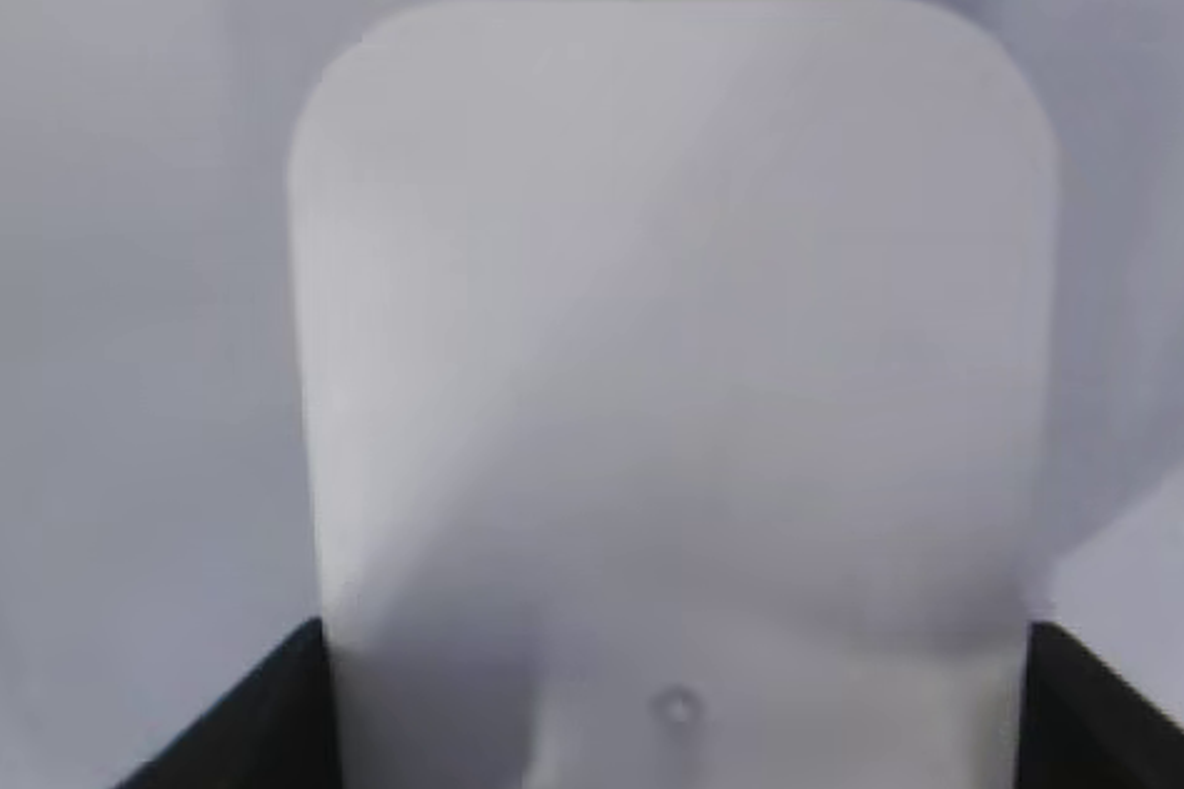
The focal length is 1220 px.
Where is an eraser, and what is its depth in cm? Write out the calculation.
Position in the image: (670, 433)
Endpoints: (315, 538), (1025, 538)
Size in pixels = 1025 - 315 = 710 px
Physical size ≈ 6.1 cm
Depth = focal length × physical size / size in pixels = 1220 × 6.1 / 710 = 10.5 cm
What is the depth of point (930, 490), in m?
0.10
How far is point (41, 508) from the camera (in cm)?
14.6
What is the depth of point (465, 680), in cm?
10.7
